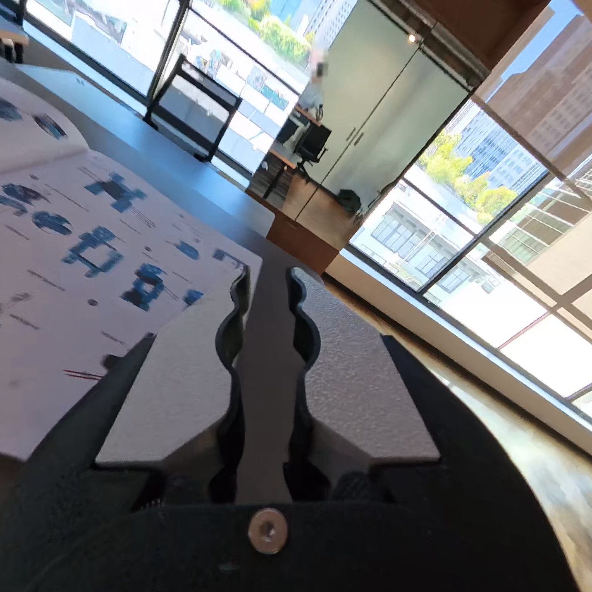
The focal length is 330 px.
How much distance separates the camera from the open booklet at (19, 246)?
Answer:
19.2 centimetres
Please report the distance between the lens and the spot at (461, 368).
Answer:
402.0 centimetres
Let me know the depth of the spot at (120, 392).
Answer:
7.5 centimetres
From where this photo was taken, how far away is the spot at (149, 170)?
Answer:
38.4 centimetres
Give the depth of the spot at (580, 132) relative to the camera.
Answer:
294.0 centimetres
Given the spot at (526, 82) and the spot at (209, 211), return the one farther from the camera.
Answer:
The spot at (526, 82)
distance from the open booklet at (19, 246) to the spot at (461, 368)?
Answer:
443.4 centimetres
